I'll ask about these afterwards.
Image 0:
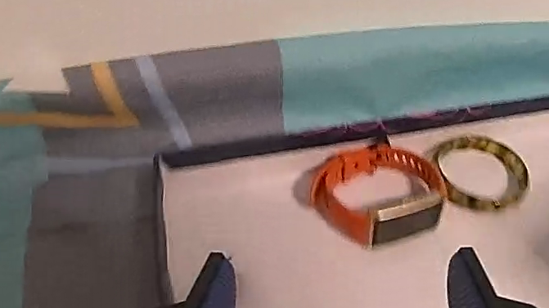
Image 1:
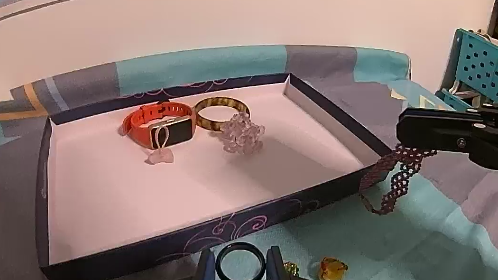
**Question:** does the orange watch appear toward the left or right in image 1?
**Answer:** left

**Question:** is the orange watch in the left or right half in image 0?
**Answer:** right

